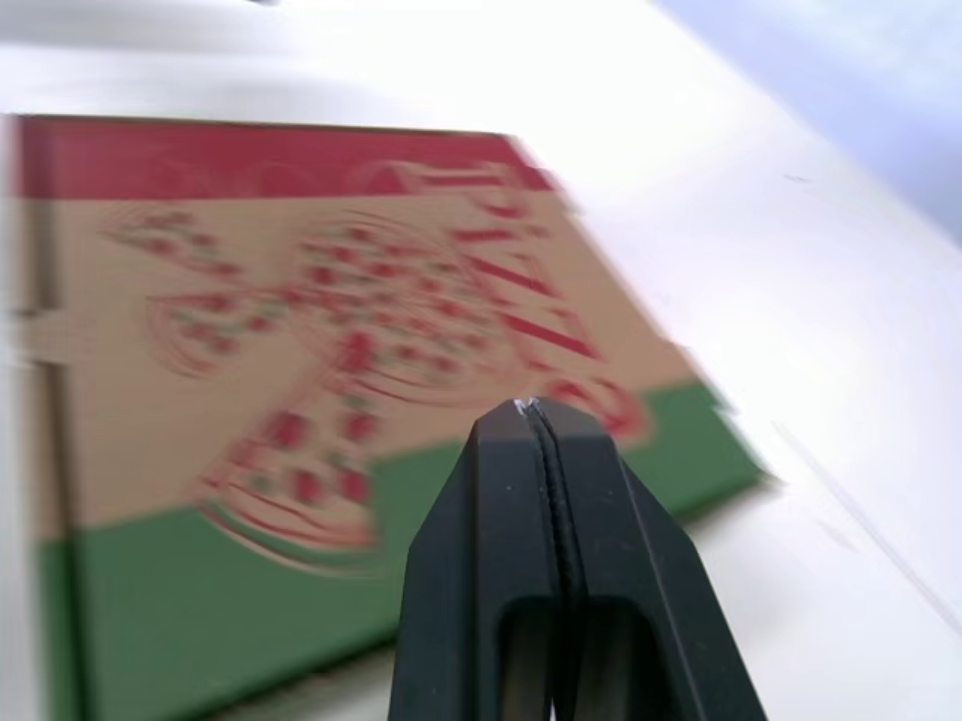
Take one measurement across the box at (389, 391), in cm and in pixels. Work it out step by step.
Real size ≈ 20.1 cm
Edges: (32, 424), (689, 364)
Apparent size = √((689 - 32)² + (424 - 364)²) = 660 px
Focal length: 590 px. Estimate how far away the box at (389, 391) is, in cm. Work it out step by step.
Distance = focal length · real size / apparent size = 590 · 20.1 / 660 = 18.0 cm
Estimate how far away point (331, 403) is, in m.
0.153
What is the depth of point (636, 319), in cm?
22.9
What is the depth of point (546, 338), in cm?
19.7
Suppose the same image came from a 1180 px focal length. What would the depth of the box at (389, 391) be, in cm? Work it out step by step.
Distance = focal length · real size / apparent size = 1180 · 20.1 / 660 = 35.9 cm
